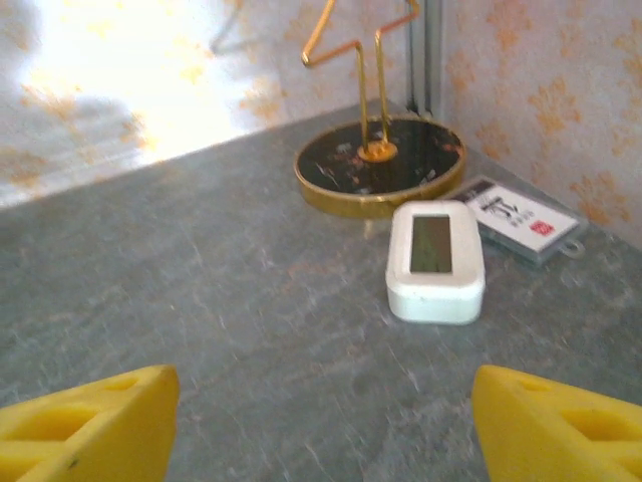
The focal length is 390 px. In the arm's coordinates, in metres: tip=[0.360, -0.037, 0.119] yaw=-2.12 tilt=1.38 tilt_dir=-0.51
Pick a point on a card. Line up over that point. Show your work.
Card: pixel (525, 219)
Where the gripper would land: below the image
Offset right in the image ~ 0.122 m
Offset up in the image ~ 0.170 m
Image right, in the arm's axes = (cos(yaw), sin(yaw)) = (cos(-2.12), sin(-2.12)) = (-0.522, -0.853)
Image up, in the arm's axes = (-sin(yaw), cos(yaw)) = (0.853, -0.522)
Move = offset right * image right + offset up * image up = 0.122 * (-0.522, -0.853) + 0.170 * (0.853, -0.522) = (0.081, -0.193) m
New position = tip + move = (0.360, -0.037) + (0.081, -0.193) = (0.441, -0.230) m
Length of the move = sqrt(0.081**2 + (-0.193)**2) = 0.209 m
Lined up already (within 0.02 m)? 0.209 >= 0.02, so no
